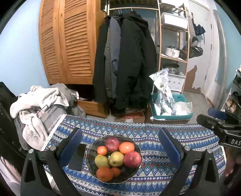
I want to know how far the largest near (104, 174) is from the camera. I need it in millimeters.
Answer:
247 mm
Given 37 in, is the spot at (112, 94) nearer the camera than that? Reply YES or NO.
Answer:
YES
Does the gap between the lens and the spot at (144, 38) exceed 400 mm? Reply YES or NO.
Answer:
YES
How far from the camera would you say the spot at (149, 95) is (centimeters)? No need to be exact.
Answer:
70 cm
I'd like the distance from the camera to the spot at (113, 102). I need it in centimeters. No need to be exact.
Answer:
78 cm
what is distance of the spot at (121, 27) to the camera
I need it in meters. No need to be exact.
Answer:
0.48 m
